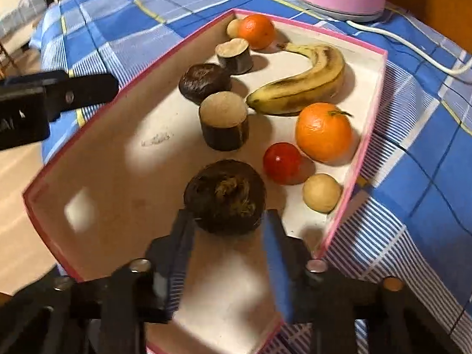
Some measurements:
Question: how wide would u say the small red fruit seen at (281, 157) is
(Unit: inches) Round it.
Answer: 1 inch.

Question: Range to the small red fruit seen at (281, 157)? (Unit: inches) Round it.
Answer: 6 inches.

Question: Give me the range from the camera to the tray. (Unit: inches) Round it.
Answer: 7 inches.

